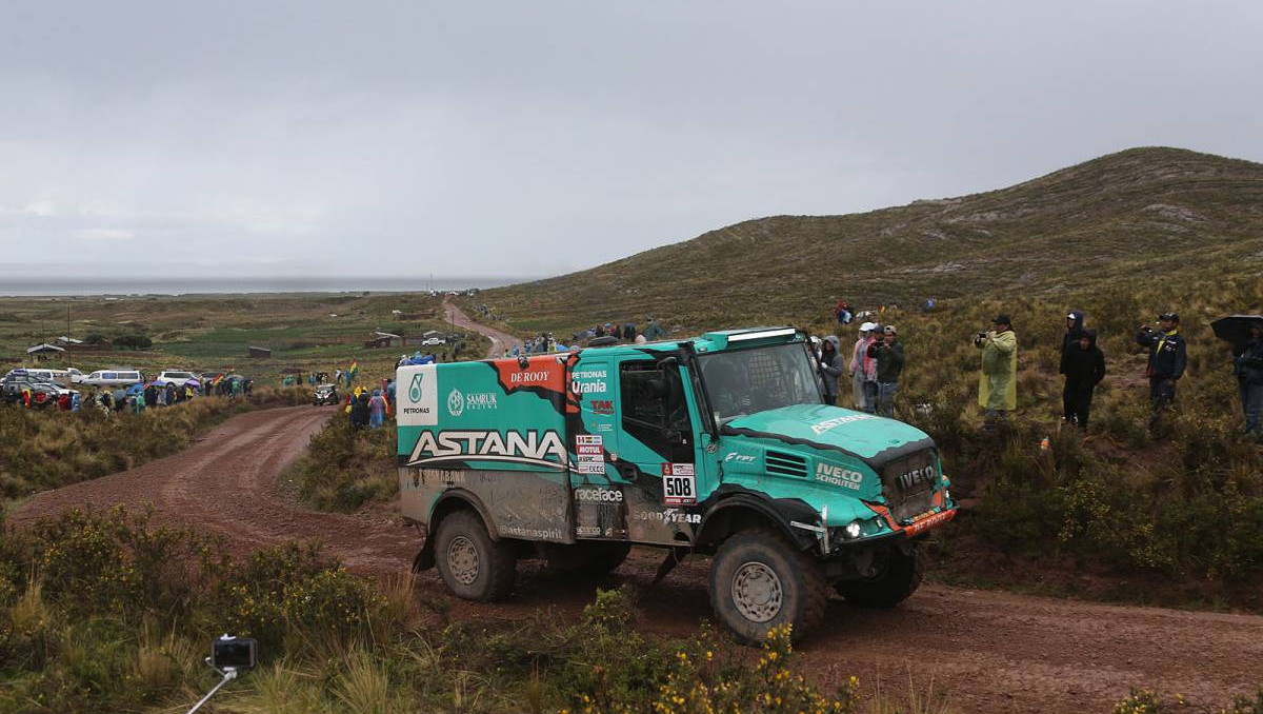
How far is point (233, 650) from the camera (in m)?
5.82
